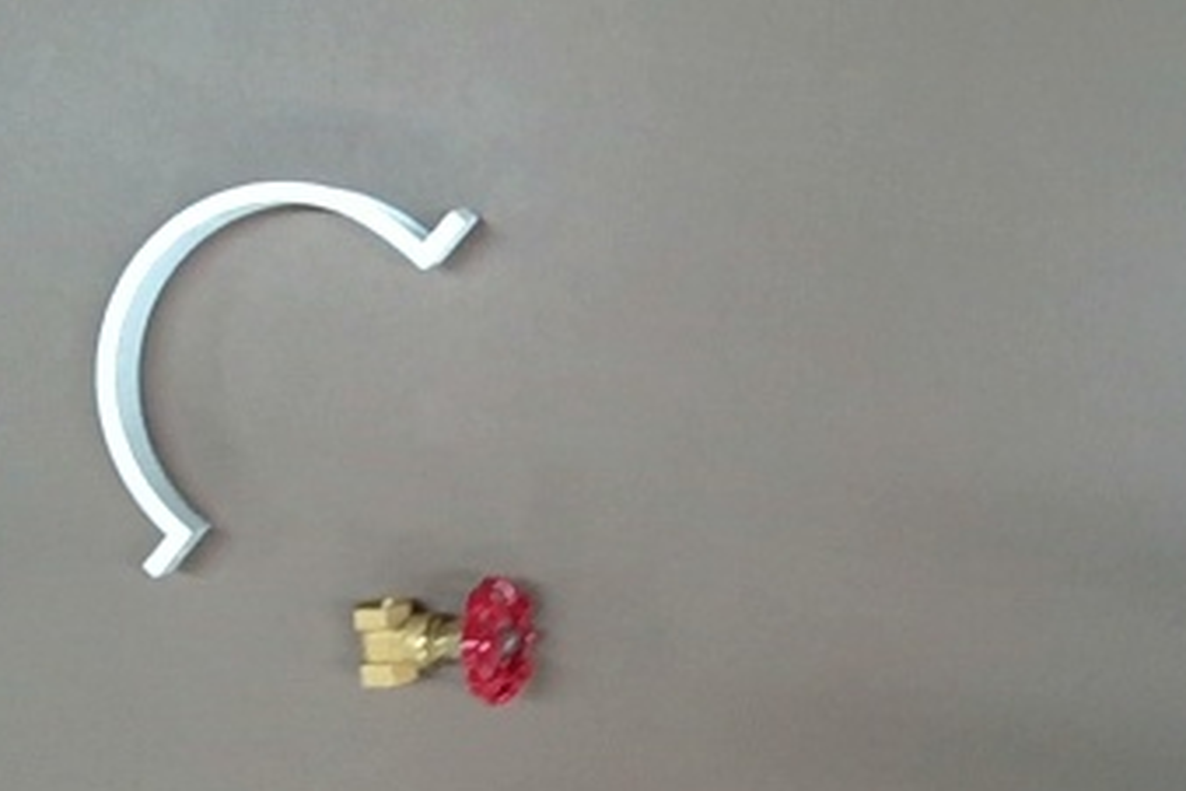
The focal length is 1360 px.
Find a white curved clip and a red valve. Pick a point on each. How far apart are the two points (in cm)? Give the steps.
White curved clip: at (190, 229), depth ≈ 54.6 cm
Red valve: at (502, 614), depth ≈ 54.5 cm
Difference across the image ≈ 20.0 cm
Depth difference = 54.6 - 54.5 = 0.1 cm
Distance = √(difference across the image² + depth difference²) = √(20.0² + 0.1²) = 20.0 cm
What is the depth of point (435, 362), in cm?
56.7
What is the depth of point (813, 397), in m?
0.560
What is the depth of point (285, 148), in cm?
55.6
